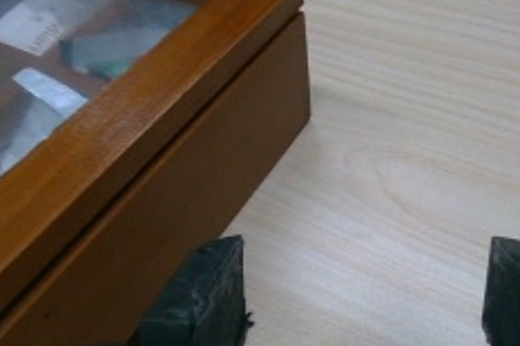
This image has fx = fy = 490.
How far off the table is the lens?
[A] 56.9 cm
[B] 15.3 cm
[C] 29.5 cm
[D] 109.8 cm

B

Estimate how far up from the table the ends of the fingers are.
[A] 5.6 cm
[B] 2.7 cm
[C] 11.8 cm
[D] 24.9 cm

A

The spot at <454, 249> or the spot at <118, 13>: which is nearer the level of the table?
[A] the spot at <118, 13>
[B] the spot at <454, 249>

B

